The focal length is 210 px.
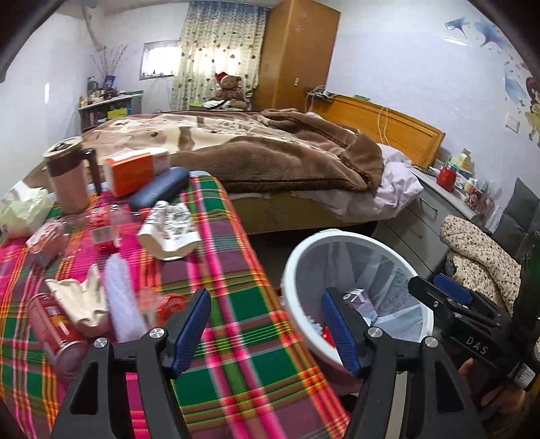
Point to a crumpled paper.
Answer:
(84,301)

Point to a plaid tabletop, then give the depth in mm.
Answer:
(236, 304), 213 mm

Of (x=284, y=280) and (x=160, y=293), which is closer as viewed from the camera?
(x=160, y=293)

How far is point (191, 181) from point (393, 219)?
85.9 centimetres

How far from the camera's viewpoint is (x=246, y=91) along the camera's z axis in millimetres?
2146

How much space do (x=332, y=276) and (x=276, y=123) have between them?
1261mm

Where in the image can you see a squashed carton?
(168, 230)

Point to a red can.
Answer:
(57, 332)

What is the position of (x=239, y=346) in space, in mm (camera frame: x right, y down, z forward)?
(-27, 105, 179)

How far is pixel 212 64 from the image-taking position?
1.804 metres

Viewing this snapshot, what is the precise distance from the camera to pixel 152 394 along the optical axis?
0.043 metres

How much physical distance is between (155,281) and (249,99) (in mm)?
2720

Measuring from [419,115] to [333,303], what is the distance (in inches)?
59.13

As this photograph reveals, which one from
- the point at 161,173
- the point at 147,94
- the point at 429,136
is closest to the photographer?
the point at 161,173

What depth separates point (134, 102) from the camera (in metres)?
1.603

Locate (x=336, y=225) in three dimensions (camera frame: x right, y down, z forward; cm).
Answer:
(28.7, -4.9, 83.3)

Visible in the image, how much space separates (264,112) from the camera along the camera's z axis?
144.1 centimetres

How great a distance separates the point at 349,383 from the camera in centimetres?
20.7

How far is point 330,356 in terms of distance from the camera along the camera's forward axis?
175mm

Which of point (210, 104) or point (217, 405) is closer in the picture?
point (217, 405)

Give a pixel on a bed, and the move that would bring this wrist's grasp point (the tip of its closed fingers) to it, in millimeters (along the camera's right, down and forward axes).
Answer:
[236,145], offset (-108, -348, 527)

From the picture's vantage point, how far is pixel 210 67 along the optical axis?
1.824 m
